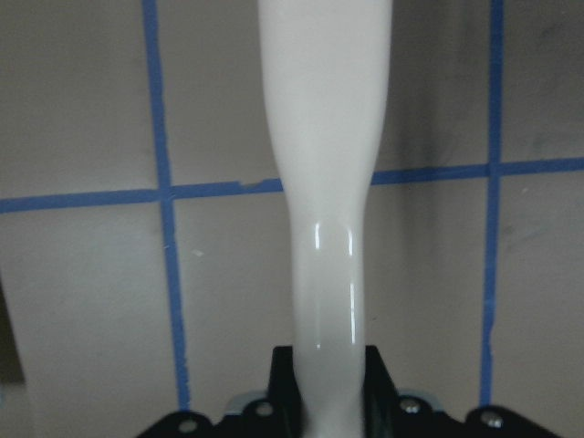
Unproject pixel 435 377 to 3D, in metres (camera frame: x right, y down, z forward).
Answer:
(0.113, 0.132, 0.344)

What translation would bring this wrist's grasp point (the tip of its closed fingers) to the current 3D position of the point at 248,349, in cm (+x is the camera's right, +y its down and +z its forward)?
(-4.9, 4.5, 17.2)

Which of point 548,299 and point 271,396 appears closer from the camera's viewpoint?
point 271,396

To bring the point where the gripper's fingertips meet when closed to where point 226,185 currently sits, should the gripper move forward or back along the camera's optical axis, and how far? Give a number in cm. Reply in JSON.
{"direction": "forward", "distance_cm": 14.9}

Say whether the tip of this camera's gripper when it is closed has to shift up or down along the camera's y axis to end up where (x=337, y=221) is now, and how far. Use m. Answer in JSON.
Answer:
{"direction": "up", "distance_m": 0.058}

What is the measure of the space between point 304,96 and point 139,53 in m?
0.213

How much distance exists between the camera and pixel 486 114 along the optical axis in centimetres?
31.1

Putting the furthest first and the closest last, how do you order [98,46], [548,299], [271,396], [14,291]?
[548,299] > [14,291] > [98,46] > [271,396]

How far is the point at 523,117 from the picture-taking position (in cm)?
31.2

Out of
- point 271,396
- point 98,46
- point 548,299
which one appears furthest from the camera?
point 548,299

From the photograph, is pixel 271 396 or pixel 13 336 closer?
pixel 271 396

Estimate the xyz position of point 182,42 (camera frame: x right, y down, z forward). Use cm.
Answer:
(-7.9, -12.0, 29.0)

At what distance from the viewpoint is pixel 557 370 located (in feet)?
1.146

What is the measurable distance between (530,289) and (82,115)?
36.3cm

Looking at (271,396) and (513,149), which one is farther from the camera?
(513,149)

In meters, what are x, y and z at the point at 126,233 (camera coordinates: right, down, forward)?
(-0.126, 0.013, 0.311)

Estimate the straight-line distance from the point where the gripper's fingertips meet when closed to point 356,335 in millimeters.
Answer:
38

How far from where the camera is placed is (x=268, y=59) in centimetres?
12.6

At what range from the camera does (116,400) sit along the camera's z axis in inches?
13.11

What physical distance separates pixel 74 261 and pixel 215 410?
16.0cm

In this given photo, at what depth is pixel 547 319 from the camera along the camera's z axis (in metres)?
0.341

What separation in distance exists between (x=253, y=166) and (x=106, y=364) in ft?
0.631

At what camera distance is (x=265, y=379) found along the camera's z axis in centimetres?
33.7

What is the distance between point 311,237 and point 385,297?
8.61 inches

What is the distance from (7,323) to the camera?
0.317 m

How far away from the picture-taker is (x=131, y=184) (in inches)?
12.00

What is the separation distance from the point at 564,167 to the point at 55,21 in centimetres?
38.1
